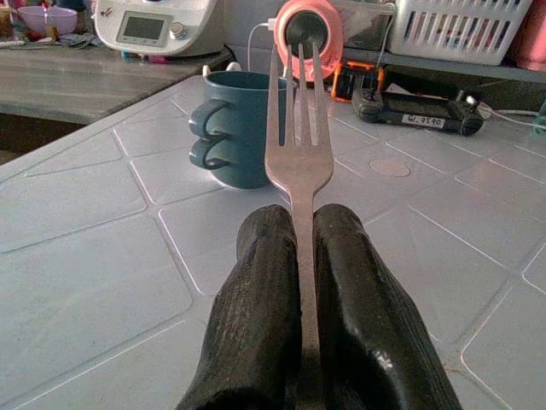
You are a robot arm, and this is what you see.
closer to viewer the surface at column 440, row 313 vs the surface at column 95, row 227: The surface at column 440, row 313
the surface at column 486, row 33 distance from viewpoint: 60.9 cm
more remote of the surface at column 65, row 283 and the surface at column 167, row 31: The surface at column 167, row 31
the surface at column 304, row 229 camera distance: 9.9 cm
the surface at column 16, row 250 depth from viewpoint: 21.1 cm
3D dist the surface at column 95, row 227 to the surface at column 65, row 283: 5.5 cm
